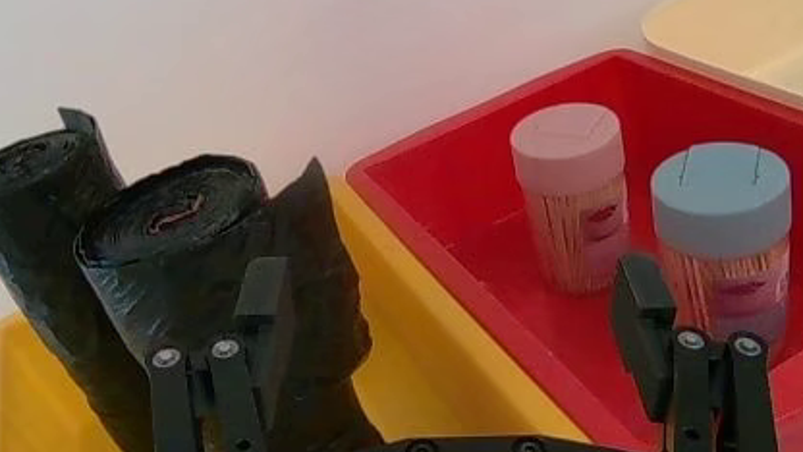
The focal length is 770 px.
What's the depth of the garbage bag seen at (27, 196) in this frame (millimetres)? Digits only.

227

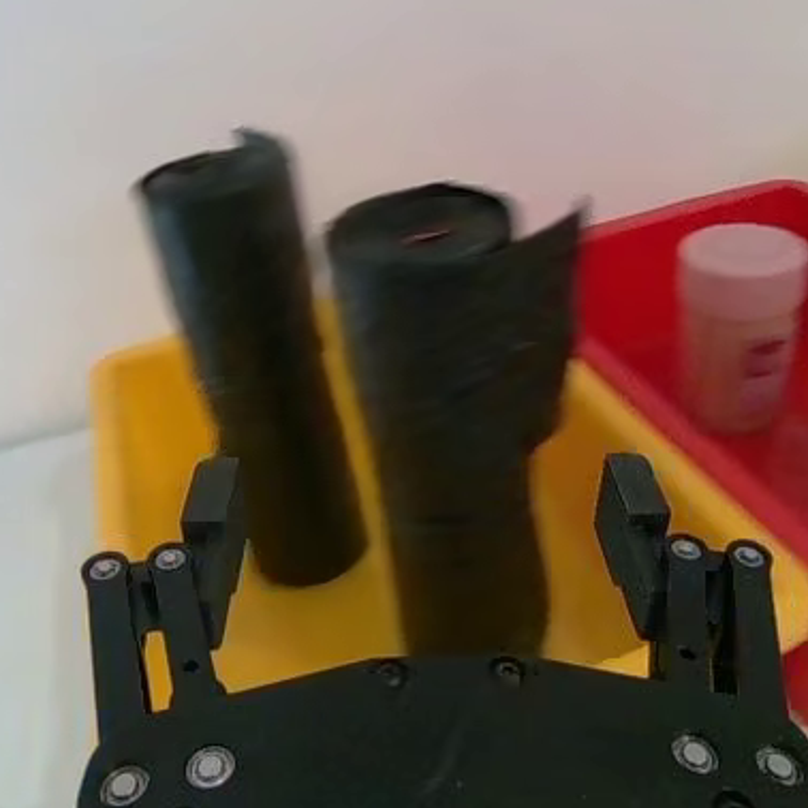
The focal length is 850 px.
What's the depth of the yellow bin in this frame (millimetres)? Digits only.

376

